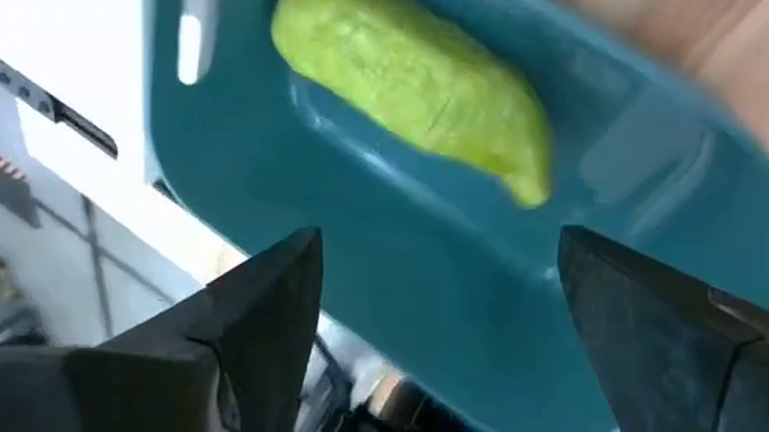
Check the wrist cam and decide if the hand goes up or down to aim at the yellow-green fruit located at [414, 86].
That's a move up.
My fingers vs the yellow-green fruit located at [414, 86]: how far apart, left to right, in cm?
Approximately 0.4 centimetres to the left.
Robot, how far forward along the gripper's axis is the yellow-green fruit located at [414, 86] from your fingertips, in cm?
Something like 7.1 centimetres.
